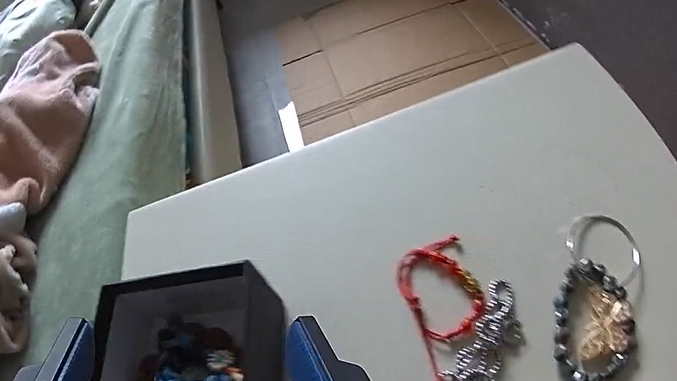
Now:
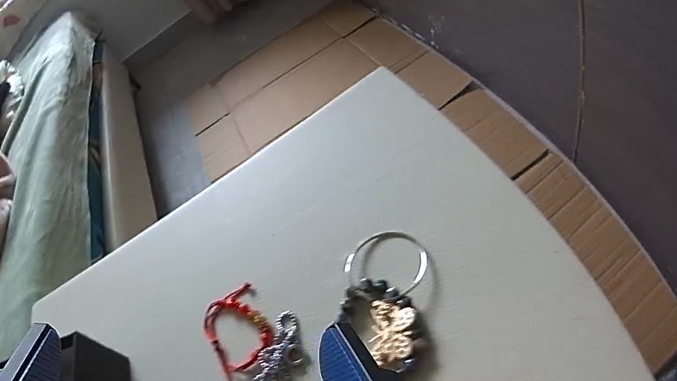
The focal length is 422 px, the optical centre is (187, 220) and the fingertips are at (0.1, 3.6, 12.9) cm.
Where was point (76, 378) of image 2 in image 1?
[243, 324]
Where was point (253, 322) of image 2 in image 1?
[463, 284]
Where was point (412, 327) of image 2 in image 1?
[628, 321]
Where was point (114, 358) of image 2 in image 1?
[272, 299]
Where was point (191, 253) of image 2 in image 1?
[369, 187]
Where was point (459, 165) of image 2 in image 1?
[658, 168]
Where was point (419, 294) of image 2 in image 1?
[631, 288]
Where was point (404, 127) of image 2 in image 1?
[607, 111]
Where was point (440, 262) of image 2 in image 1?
[645, 260]
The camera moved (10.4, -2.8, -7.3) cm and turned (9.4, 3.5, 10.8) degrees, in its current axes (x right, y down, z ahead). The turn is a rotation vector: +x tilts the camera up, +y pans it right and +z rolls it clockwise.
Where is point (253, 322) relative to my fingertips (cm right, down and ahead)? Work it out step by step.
In image 1: (463, 284)
Lens distortion: too large to triangulate
Depth by eye ~ 27.1 cm
Right of the camera ~ 4.4 cm
Down from the camera ~ 6.7 cm
Offset = (right, down, depth) - fingertips = (4.4, 6.7, 27.1) - (0.1, 3.6, 12.9) = (4.3, 3.1, 14.2) cm
Between the fingers? no
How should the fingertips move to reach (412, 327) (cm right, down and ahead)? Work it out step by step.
In image 1: (628, 321)
Lens distortion: too large to triangulate
Depth by eye ~ 19.9 cm
Right of the camera ~ 12.2 cm
Down from the camera ~ 5.7 cm
Offset = (right, down, depth) - fingertips = (12.2, 5.7, 19.9) - (0.1, 3.6, 12.9) = (12.1, 2.1, 7.0) cm
Between the fingers? no
